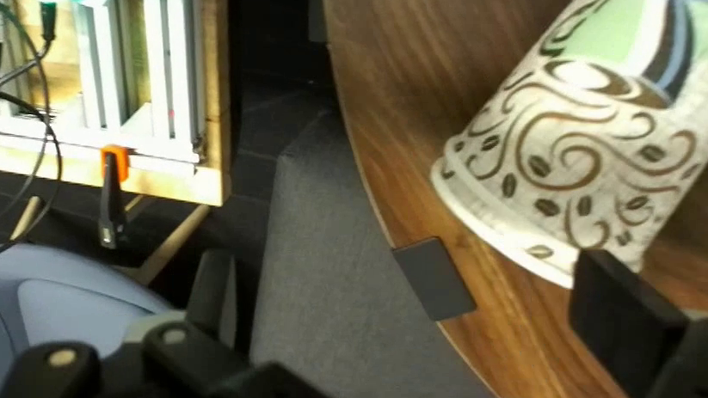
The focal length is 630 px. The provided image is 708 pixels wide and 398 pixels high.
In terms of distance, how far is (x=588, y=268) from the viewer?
0.157 meters

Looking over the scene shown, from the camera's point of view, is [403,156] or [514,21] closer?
[514,21]

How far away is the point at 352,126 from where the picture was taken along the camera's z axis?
32.2 cm

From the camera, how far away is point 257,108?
1282mm

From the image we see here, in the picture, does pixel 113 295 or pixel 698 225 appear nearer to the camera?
pixel 698 225

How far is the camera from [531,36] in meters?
0.287

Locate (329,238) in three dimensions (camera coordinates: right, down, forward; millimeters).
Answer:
(-46, 72, 1151)

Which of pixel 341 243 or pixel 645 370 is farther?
pixel 341 243

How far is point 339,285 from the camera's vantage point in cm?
119.3

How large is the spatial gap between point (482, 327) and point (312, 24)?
0.964m

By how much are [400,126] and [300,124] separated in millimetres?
980

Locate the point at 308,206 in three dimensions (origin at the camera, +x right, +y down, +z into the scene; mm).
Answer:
(-83, 14, 1123)

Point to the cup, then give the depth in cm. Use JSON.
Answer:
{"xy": [611, 82], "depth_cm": 22.5}

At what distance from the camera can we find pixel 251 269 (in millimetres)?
1425

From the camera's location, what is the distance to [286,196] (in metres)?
1.111

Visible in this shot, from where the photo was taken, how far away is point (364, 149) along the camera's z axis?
32.7 cm

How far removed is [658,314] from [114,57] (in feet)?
1.715

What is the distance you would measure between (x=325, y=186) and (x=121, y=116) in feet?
1.776
